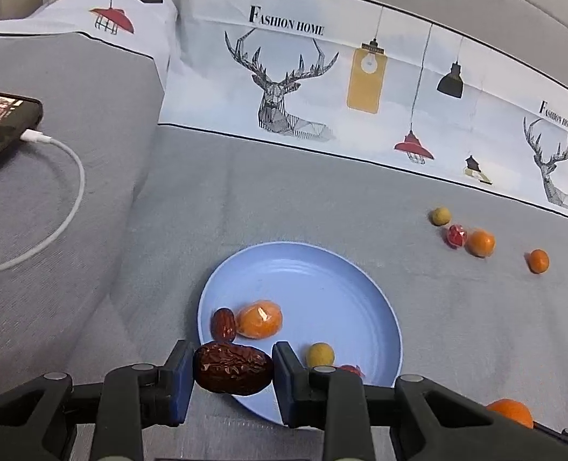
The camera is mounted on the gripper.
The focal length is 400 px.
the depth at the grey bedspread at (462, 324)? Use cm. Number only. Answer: 43.7
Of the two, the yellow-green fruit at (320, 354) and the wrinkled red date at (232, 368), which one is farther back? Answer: yellow-green fruit
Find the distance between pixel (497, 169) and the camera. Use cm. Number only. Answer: 70.7
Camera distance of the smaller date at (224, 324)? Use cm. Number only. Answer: 33.8
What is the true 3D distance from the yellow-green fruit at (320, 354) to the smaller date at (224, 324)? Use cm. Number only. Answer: 9.0
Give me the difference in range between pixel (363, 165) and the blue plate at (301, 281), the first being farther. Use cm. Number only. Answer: 19.1
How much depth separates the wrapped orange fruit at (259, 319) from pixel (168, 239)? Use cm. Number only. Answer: 7.1
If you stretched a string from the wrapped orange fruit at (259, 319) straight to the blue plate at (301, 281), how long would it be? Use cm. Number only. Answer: 8.5
